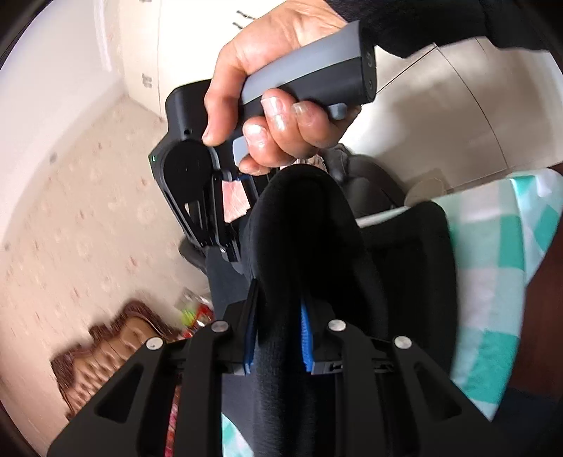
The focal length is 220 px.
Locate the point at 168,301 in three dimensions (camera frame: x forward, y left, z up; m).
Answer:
(1.394, 0.840, -0.519)

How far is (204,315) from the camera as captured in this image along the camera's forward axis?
48.17 inches

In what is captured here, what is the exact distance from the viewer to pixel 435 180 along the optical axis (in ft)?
2.715

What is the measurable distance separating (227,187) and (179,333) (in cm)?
114.7

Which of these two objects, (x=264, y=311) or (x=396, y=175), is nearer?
(x=264, y=311)

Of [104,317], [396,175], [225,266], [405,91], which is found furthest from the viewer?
[104,317]

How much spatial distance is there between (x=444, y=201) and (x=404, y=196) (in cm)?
85.1

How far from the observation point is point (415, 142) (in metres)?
0.770

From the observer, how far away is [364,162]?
95.2 cm

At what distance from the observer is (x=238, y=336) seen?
74 millimetres

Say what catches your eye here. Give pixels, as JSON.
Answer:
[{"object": "black pants", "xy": [404, 281]}]

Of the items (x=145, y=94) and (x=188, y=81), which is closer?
(x=188, y=81)

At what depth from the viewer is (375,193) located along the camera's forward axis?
88.0 centimetres

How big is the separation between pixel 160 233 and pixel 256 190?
1533mm

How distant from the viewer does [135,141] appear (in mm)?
1455

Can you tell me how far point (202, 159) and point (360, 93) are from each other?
0.110 m

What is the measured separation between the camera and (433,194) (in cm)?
85.1

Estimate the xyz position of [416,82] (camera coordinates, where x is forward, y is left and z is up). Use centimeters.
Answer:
(54.0, -49.3, 54.5)
